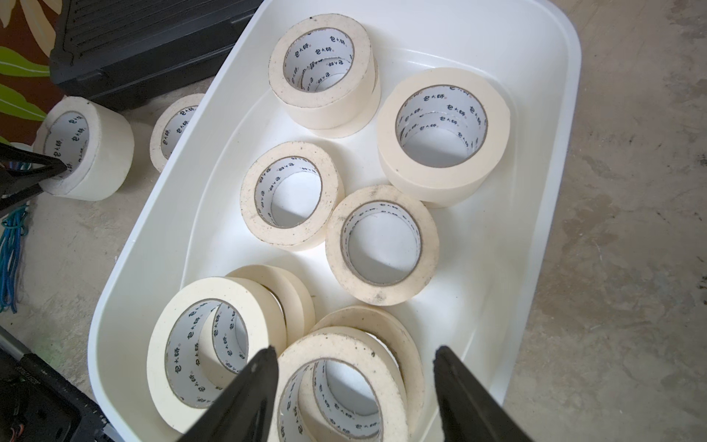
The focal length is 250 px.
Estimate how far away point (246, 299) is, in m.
0.218
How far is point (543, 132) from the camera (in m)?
0.212
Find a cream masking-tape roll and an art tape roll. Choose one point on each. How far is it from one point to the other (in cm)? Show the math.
Cream masking-tape roll: at (173, 122), depth ≈ 34.1 cm
Art tape roll: at (445, 98), depth ≈ 24.9 cm
Gap across the image ≈ 34.0 cm
Depth gap = 34.1 - 24.9 = 9.2 cm
Straight-line distance = √(gap across the image² + depth gap²) = √(34.0² + 9.2²) = 35.2 cm
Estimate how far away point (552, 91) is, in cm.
21.5
